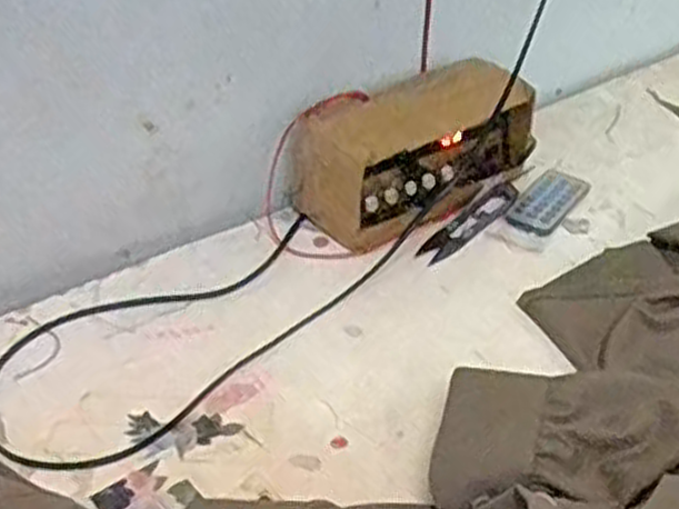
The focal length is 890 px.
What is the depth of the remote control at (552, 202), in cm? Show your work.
Edges: (572, 175), (522, 230)
Real size across the view ≈ 5.9 cm
Apparent size = √((572 - 522)² + (230 - 175)²) = 74 px
Depth = focal length × real size / apparent size = 890 × 5.9 / 74 = 71.0 cm
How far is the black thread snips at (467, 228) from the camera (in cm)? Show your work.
Edges: (420, 255), (512, 182)
Real size across the view ≈ 8.8 cm
Apparent size = √((512 - 420)² + (255 - 182)²) = 117 px
Depth = focal length × real size / apparent size = 890 × 8.8 / 117 = 66.9 cm
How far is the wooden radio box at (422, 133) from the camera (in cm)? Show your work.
Edges: (293, 205), (535, 94)
Real size across the view ≈ 20.0 cm
Apparent size = √((535 - 293)² + (205 - 94)²) = 266 px
Depth = focal length × real size / apparent size = 890 × 20.0 / 266 = 66.9 cm
